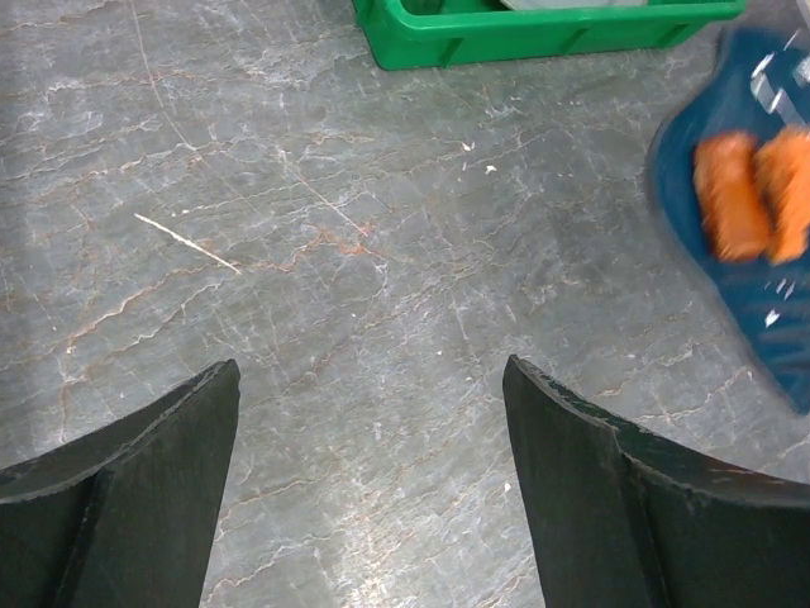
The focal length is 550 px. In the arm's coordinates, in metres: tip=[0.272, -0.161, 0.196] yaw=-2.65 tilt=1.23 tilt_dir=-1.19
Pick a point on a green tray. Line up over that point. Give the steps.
Green tray: pixel (476, 32)
Spot straight below the gripper: (275, 439)
Offset right in the image ≈ 0.112 m
Offset up in the image ≈ 0.275 m
Image right, in the arm's axes = (cos(yaw), sin(yaw)) = (cos(-2.65), sin(-2.65)) = (-0.882, -0.472)
Image up, in the arm's axes = (-sin(yaw), cos(yaw)) = (0.472, -0.882)
Move = offset right × image right + offset up × image up = 0.112 × (-0.882, -0.472) + 0.275 × (0.472, -0.882) = (0.031, -0.295) m
Target = tip + move = (0.272, -0.161) + (0.031, -0.295) = (0.303, -0.456) m
Distance to move = √(0.031² + (-0.295)²) = 0.297 m
Lined up to begin with (within 0.02 m)? 0.297 ≥ 0.02, so no
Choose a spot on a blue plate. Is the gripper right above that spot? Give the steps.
Blue plate: pixel (797, 303)
Spot straight below the gripper: (275, 439)
Offset right in the image ≈ 0.253 m
Offset up in the image ≈ 0.066 m
Image right, in the arm's axes = (cos(yaw), sin(yaw)) = (cos(-2.65), sin(-2.65)) = (-0.882, -0.472)
Image up, in the arm's axes = (-sin(yaw), cos(yaw)) = (0.472, -0.882)
Move = offset right × image right + offset up × image up = 0.253 × (-0.882, -0.472) + 0.066 × (0.472, -0.882) = (-0.192, -0.178) m
Target = tip + move = (0.272, -0.161) + (-0.192, -0.178) = (0.080, -0.339) m
Distance to move = √((-0.192)² + (-0.178)²) = 0.262 m
Lined up (within 0.02 m)? 0.262 ≥ 0.02, so no
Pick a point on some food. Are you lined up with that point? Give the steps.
Food: pixel (738, 227)
Spot straight below the gripper: (275, 439)
Offset right in the image ≈ 0.211 m
Offset up in the image ≈ 0.100 m
Image right, in the arm's axes = (cos(yaw), sin(yaw)) = (cos(-2.65), sin(-2.65)) = (-0.882, -0.472)
Image up, in the arm's axes = (-sin(yaw), cos(yaw)) = (0.472, -0.882)
Move = offset right × image right + offset up × image up = 0.211 × (-0.882, -0.472) + 0.100 × (0.472, -0.882) = (-0.139, -0.188) m
Target = tip + move = (0.272, -0.161) + (-0.139, -0.188) = (0.133, -0.349) m
Distance to move = √((-0.139)² + (-0.188)²) = 0.234 m
Lined up (within 0.02 m)? 0.234 ≥ 0.02, so no
